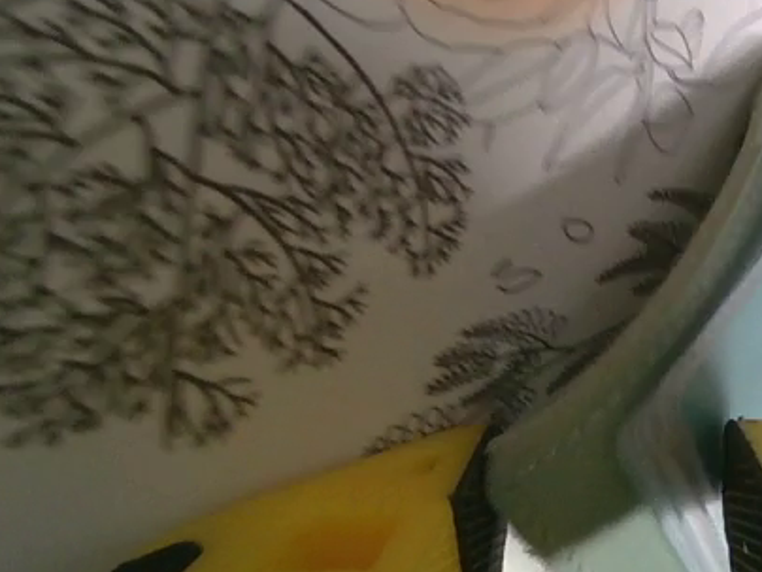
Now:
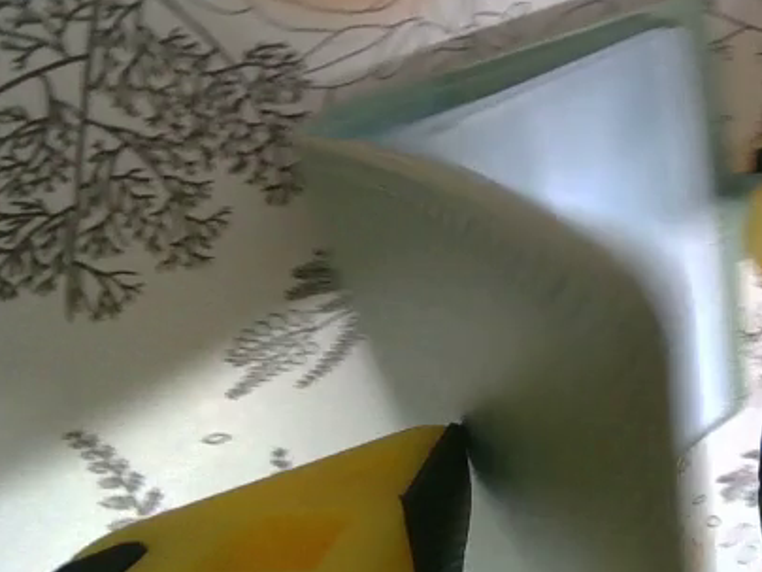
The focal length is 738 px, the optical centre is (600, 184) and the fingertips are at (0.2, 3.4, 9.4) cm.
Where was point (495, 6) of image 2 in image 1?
[672, 16]
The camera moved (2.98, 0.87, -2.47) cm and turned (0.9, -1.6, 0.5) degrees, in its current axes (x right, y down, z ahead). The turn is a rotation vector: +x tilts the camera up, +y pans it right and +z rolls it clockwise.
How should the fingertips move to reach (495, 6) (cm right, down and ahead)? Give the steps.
Match in image 1: (672, 16)
Lens distortion: small
Without the rotation = (672, 16) rotated by (-0.9, 1.6, -0.5) degrees = (691, 27)
Parallax in x = 691 − 495 = 196 px
Pixels from centre = 691 − 600 = 91 px
Depth = (focal length × move right − pixels from centre × move ahead) ÷ parallax = (738 × 2.98 − 91 × (-2.47)) ÷ 196 = (2199.24 − (-224.77)) ÷ 196 = 2424.01 ÷ 196 = 12.4 cm
Right of the camera = (x − centre x) × depth ÷ focal length = (495 − 600) × 12.4 ÷ 738 = -1.8 cm
Down from the camera = (y − centre y) × depth ÷ focal length = (6 − 184) × 12.4 ÷ 738 = -3.0 cm
Offset = (right, down, depth) − fingertips = (-1.8, -3.0, 12.4) − (0.2, 3.4, 9.4) = (-2.0, -6.4, 3.0) cm
Is that point where the fingertips would close? no
